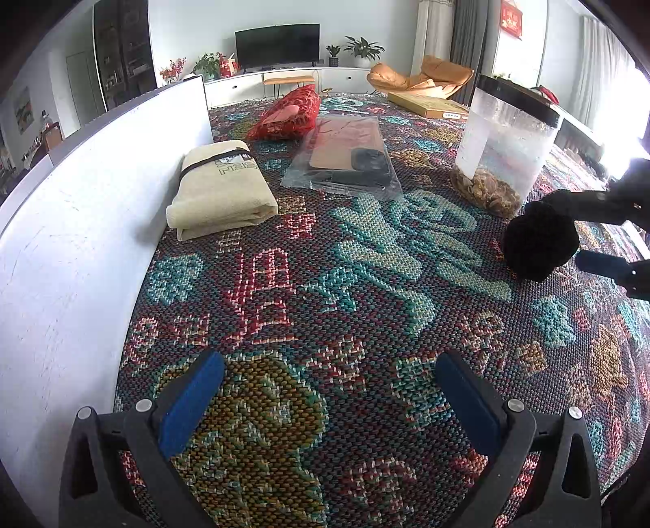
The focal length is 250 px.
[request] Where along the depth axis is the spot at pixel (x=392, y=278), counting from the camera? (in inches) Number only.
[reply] 5.5
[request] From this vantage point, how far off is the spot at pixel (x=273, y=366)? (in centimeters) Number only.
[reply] 10.8
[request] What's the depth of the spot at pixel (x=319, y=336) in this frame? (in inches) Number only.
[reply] 4.6
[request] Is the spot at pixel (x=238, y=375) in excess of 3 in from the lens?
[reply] yes
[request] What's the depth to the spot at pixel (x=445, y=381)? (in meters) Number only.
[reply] 0.093
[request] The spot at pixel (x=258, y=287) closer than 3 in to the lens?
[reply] no
